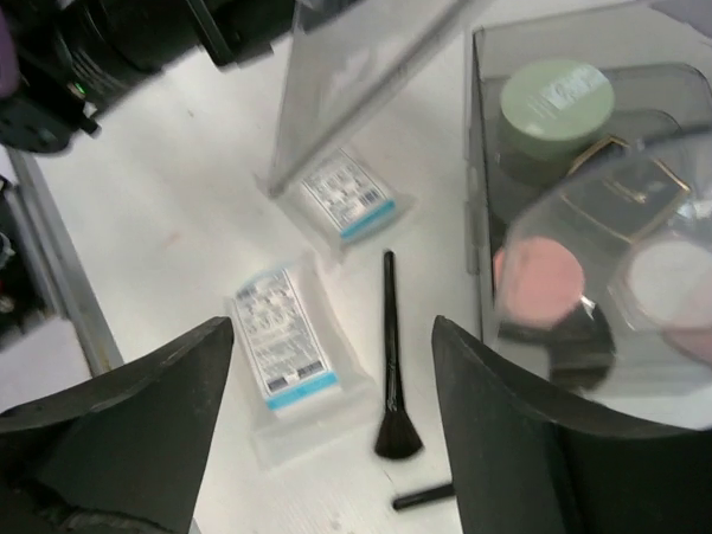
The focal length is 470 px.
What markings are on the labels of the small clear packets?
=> Dark printed text and a blue stripe
which one closer to camera, pixel <415, 233> or pixel <282, 397>?
=> Pixel <282, 397>
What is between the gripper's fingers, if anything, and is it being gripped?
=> Nothing is gripped; the jaws are open
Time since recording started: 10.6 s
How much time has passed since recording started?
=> 10.6 s
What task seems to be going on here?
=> Small cosmetic items seem to be getting sorted or packed into a clear container.
Could you check which is nearer to the camera, the spot near <537, 280> or pixel <257, 249>?
=> The spot near <537, 280>
Find the distance between the black brush near <390, 330> and the spot near <537, 280>. In centimetres, please. No need to be exact.
=> Roughly 16 centimetres
I want to know how far pixel <63, 197> is from the camera. In centimetres, please. No need to be exact.
=> Roughly 58 centimetres
